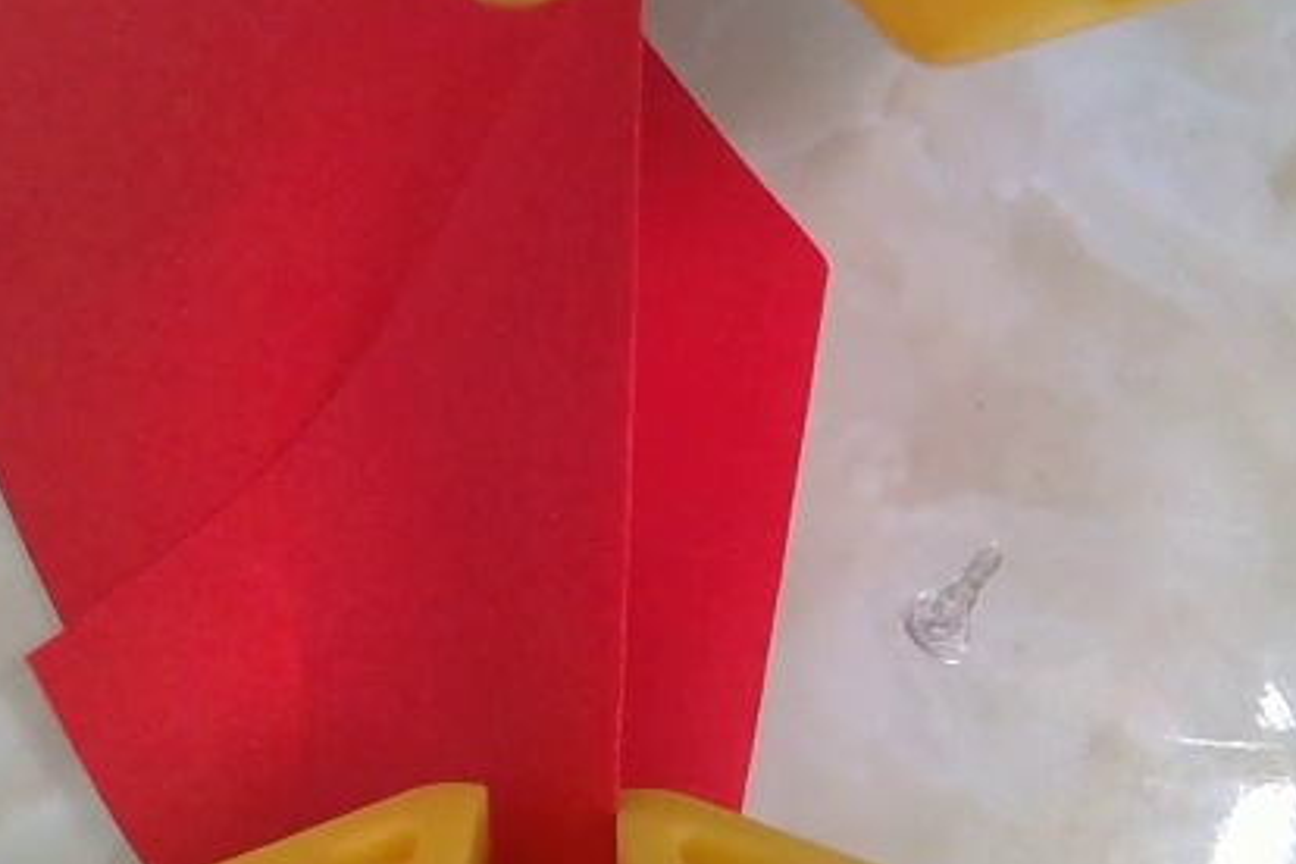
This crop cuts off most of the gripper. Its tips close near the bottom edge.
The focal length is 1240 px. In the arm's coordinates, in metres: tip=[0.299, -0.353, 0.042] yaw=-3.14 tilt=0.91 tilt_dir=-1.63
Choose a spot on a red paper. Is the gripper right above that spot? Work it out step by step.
Red paper: pixel (283, 239)
Spot straight below the gripper: (553, 849)
Error right in the picture ~ -0.028 m
Error up in the picture ~ 0.062 m
Picture right, in the arm's axes = (cos(yaw), sin(yaw)) = (cos(-3.14), sin(-3.14)) = (-1.000, -0.002)
Picture up, in the arm's axes = (-sin(yaw), cos(yaw)) = (0.002, -1.000)
Move = error right * picture right + error up * picture up = -0.028 * (-1.000, -0.002) + 0.062 * (0.002, -1.000) = (0.028, -0.062) m
Target = tip + move = (0.299, -0.353) + (0.028, -0.062) = (0.327, -0.415) m
Length of the move = sqrt(0.028**2 + (-0.062)**2) = 0.068 m
Lined up (within 0.02 m)? 0.068 >= 0.02, so no
